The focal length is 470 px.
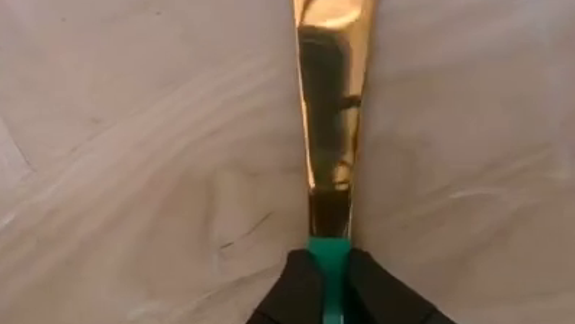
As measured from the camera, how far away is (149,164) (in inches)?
4.35

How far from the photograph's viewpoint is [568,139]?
0.096 meters

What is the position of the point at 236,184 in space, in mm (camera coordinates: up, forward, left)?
(-5, 108, 12)

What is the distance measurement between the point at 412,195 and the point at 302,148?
26mm

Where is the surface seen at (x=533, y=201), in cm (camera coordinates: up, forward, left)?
(-0.9, 9.9, -5.2)

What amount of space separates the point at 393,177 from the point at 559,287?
0.144 feet

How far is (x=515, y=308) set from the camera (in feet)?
0.338

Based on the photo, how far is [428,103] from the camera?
0.099 metres

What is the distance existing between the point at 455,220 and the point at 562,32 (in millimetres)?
42

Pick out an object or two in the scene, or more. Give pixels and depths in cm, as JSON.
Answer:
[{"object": "knife", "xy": [334, 60], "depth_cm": 9.7}]

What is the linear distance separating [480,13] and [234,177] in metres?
0.061

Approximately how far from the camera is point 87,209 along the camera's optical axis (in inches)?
4.53

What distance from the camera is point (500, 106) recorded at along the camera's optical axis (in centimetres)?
9.7

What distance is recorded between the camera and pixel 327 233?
0.104 m

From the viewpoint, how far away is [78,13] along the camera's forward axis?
0.350 ft
